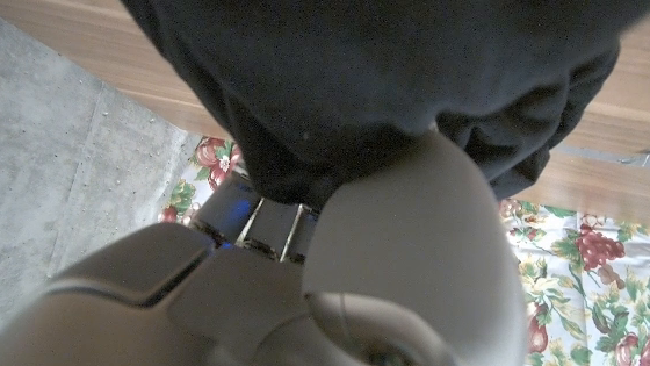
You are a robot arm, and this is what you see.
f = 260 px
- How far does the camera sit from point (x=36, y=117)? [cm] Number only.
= 31.7
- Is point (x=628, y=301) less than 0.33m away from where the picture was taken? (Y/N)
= N
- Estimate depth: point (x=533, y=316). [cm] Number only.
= 48.1
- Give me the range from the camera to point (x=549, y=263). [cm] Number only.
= 49.2
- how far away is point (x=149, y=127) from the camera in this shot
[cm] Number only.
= 47.7
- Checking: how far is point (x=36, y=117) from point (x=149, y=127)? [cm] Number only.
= 16.3
